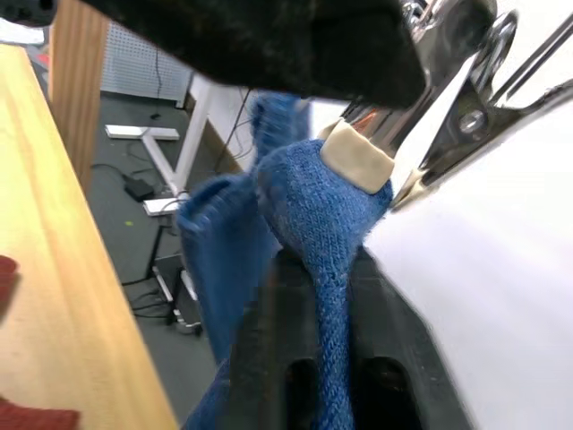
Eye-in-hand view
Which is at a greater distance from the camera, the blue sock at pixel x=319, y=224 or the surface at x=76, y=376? The surface at x=76, y=376
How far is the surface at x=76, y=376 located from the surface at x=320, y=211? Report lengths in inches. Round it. Around 8 in
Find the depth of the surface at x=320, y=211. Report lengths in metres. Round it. Around 0.08 m
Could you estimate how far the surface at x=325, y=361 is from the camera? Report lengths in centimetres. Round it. Around 6 cm
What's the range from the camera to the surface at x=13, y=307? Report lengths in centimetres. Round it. Around 21 cm
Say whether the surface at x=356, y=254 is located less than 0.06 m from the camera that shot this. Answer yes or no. No
